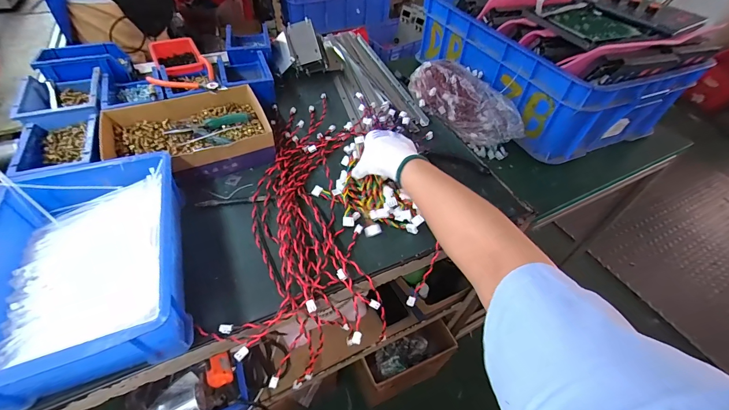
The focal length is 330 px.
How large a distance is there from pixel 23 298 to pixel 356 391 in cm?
89.1

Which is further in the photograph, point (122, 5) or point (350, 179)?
point (122, 5)

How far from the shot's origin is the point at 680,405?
14.8cm

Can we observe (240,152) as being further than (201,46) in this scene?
No

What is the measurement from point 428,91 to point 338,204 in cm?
35.5

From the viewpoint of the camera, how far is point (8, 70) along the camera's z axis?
0.841 m

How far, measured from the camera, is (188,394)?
0.610 metres

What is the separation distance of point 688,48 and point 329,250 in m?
0.881

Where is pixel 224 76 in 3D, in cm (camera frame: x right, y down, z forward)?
(-29.0, -26.6, 68.5)

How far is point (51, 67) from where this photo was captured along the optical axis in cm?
68.8

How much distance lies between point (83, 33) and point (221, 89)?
733mm

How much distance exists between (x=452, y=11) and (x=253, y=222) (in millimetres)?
784

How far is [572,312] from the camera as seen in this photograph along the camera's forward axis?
24.1 cm

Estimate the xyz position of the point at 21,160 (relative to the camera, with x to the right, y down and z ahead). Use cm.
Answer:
(-51.2, -6.7, 49.4)

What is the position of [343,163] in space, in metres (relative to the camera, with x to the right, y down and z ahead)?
(-0.038, -0.077, 0.609)

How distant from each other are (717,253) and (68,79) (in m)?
2.579

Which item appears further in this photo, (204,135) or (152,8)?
(152,8)

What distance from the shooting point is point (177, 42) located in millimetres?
826

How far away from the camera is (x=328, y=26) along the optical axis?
1.836 meters

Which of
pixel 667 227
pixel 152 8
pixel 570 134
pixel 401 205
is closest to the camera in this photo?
pixel 401 205

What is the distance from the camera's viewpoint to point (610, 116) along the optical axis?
727 millimetres

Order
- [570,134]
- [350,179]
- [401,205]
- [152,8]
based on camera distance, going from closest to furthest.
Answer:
1. [401,205]
2. [350,179]
3. [570,134]
4. [152,8]

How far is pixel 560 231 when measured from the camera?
1.571 metres
